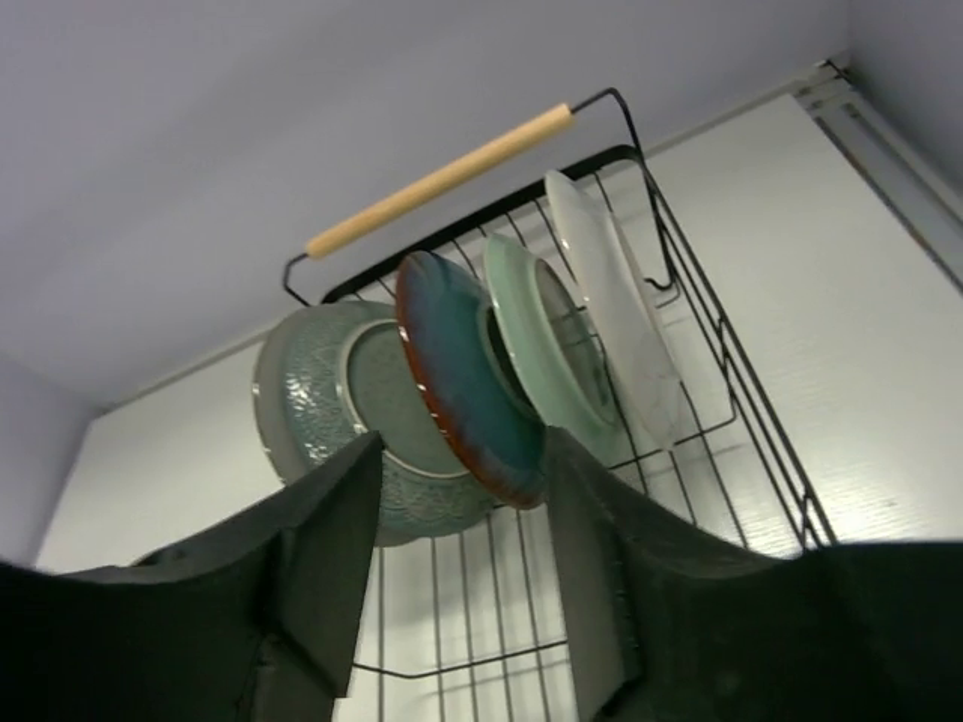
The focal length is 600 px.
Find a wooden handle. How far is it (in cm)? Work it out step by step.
Position in the image: (530, 134)
Edges: (306, 252), (571, 112)
Size in pixels = √((571 - 306)² + (252 - 112)²) = 300 px
Real size ≈ 24.6 cm
Distance = focal length · real size / size in pixels = 600 · 24.6 / 300 = 49.2 cm
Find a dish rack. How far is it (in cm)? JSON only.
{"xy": [462, 624], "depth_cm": 46.6}
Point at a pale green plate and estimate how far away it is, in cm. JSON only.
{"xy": [557, 360], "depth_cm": 35.7}
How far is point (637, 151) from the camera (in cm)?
46.8
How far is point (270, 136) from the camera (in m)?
0.653
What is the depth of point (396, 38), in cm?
58.3
